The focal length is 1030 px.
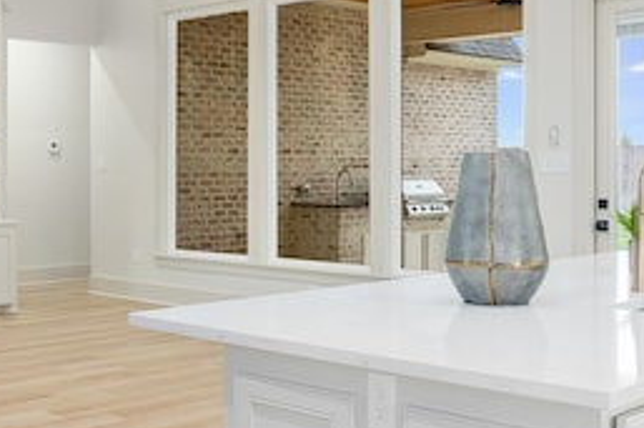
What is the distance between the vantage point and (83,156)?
32.4 ft

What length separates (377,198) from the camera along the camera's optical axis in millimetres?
7211

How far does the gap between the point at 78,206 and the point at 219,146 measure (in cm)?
198

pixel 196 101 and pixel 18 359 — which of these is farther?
pixel 196 101

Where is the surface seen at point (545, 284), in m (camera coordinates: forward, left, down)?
(2.77, -0.59, 0.19)

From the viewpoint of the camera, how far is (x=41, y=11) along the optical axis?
884cm

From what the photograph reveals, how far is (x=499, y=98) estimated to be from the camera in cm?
869

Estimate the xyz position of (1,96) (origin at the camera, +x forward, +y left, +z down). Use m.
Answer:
(8.30, 2.61, -0.96)

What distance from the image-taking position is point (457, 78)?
9.04 metres

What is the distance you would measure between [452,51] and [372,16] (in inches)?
76.6

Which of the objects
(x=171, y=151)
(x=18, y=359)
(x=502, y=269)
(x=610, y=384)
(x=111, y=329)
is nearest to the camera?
(x=610, y=384)

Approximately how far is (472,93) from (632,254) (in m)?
6.42

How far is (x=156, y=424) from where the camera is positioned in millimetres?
4625

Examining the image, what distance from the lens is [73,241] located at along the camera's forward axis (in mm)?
9915

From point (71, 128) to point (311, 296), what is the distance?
7.75 meters

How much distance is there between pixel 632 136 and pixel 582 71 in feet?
1.56

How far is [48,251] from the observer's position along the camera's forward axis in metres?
9.75

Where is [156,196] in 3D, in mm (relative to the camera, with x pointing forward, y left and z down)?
(8699, 1402, -149)

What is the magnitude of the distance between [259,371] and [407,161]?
617 cm

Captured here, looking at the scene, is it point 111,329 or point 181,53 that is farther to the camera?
point 181,53

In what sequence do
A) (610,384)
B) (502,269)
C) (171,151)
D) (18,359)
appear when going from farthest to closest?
1. (171,151)
2. (18,359)
3. (502,269)
4. (610,384)

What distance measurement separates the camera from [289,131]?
26.8 ft

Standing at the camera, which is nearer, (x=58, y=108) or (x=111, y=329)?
(x=111, y=329)
